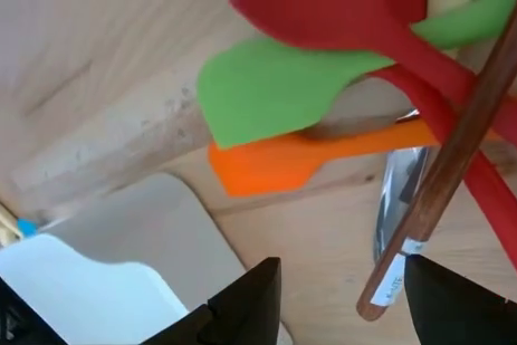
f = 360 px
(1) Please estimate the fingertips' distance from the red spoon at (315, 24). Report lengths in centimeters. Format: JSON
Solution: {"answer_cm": 8.0}
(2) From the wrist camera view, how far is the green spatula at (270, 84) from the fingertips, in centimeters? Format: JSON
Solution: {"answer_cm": 7.7}
